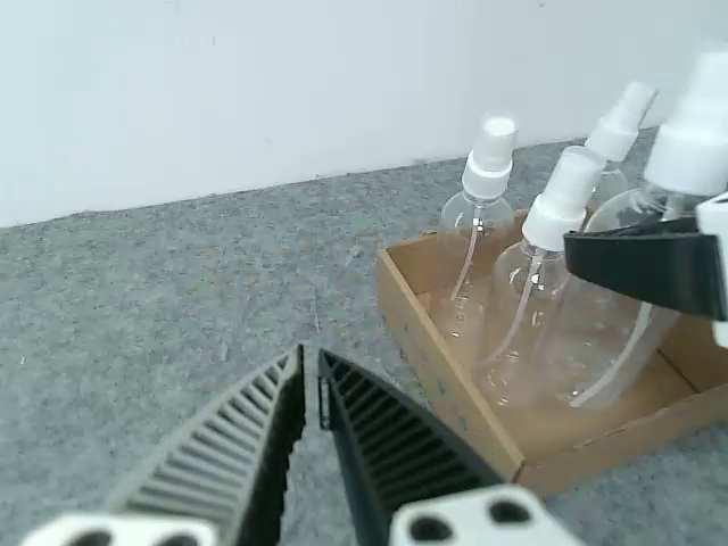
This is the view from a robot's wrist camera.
Question: Along the viewing direction, how far away is the pale wall at column 228, row 81, in cm? Number only.
Answer: 39

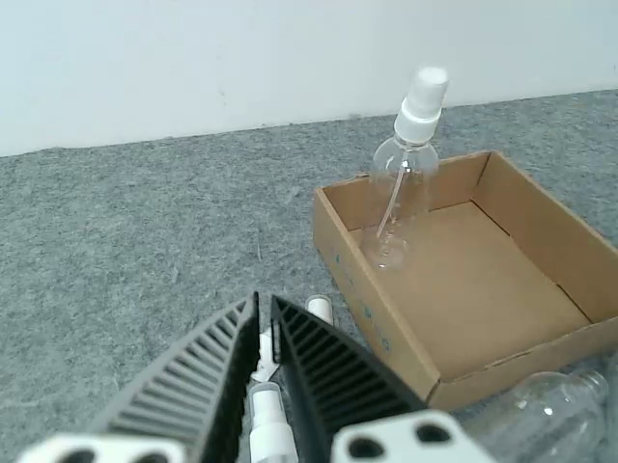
Question: Along the viewing direction, how far away is the cardboard box at column 363, row 280, in cm? Number only.
Answer: 25

